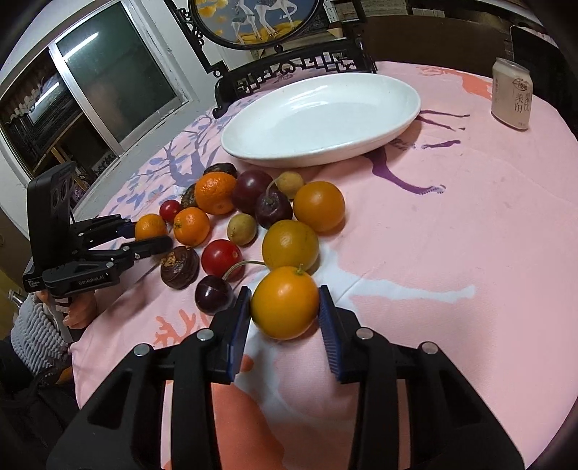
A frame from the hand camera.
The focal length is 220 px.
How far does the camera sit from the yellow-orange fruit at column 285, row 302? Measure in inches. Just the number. 4
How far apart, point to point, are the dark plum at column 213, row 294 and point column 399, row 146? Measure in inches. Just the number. 8
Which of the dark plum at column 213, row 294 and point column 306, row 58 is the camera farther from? point column 306, row 58
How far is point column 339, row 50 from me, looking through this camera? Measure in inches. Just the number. 13
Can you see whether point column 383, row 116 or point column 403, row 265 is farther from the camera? point column 383, row 116
